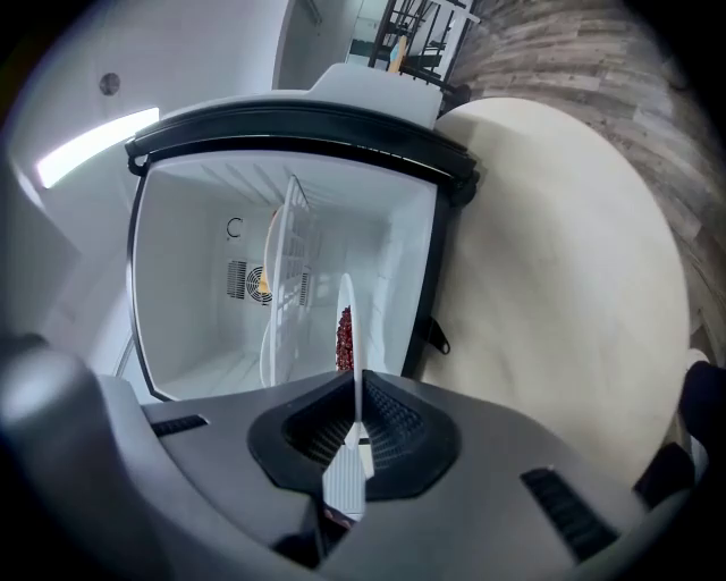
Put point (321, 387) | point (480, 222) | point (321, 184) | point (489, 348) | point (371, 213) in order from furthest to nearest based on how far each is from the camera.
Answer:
point (371, 213) > point (321, 184) > point (480, 222) > point (489, 348) > point (321, 387)

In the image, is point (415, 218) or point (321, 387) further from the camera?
point (415, 218)

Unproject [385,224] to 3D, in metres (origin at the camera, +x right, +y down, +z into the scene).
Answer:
(0.046, -0.132, 0.341)

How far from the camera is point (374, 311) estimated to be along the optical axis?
0.349m

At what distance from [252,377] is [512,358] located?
416 mm

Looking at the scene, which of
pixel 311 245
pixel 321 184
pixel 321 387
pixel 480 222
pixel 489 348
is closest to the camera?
pixel 321 387

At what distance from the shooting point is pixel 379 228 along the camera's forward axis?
0.373 metres

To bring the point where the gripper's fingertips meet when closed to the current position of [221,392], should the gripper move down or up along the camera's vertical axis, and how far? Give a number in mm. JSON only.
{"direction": "down", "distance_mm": 135}

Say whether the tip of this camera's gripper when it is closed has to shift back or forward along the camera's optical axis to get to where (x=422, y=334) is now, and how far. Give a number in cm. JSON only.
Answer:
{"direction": "forward", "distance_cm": 10.1}

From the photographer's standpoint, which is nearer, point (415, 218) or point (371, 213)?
point (415, 218)

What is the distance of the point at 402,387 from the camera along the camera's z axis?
0.083 meters

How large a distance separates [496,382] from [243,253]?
488mm

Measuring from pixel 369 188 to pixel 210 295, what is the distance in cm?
42.3

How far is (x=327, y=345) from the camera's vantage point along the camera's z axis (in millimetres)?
402

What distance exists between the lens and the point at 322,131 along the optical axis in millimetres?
131

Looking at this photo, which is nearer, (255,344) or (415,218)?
(415,218)

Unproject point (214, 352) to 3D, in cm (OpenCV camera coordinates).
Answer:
(-35.6, 15.6, 32.3)

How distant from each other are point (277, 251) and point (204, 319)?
307 millimetres

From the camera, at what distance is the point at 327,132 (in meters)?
0.132

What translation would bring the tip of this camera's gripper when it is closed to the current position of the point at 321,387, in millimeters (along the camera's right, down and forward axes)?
(-15, -1, -26)

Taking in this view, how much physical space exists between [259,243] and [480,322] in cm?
42.9

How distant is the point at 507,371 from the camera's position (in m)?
0.115

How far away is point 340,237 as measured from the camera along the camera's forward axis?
374 mm

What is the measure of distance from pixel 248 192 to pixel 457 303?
1.224ft

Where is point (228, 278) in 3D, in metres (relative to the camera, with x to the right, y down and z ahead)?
(-0.321, -0.022, 0.348)

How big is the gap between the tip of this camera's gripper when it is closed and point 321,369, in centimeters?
31.9

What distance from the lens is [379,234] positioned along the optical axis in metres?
0.375
